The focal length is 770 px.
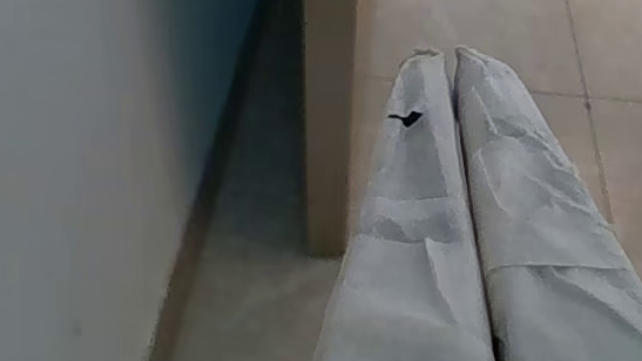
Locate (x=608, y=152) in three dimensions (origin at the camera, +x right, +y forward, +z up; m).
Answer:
(0.474, 1.222, 0.046)

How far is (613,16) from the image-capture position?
1.480 meters

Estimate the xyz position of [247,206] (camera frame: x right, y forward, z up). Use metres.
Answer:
(-0.107, 1.142, -0.036)

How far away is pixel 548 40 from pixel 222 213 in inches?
28.42

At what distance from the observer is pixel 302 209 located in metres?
1.138

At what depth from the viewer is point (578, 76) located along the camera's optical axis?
1349mm

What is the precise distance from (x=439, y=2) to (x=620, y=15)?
0.370m

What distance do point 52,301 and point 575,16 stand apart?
3.919 ft

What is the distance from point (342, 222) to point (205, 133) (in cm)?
24.8

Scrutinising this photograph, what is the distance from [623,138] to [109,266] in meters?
0.872

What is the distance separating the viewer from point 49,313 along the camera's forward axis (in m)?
0.625

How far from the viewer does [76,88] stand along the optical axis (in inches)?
24.69

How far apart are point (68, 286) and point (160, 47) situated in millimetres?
301

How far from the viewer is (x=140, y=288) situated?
34.00 inches

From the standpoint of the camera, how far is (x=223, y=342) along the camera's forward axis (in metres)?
0.997

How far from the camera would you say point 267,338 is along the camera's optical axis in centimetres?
100.2

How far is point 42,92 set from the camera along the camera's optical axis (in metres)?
0.563

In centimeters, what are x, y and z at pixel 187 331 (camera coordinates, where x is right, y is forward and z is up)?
(-16.8, 100.8, -18.9)
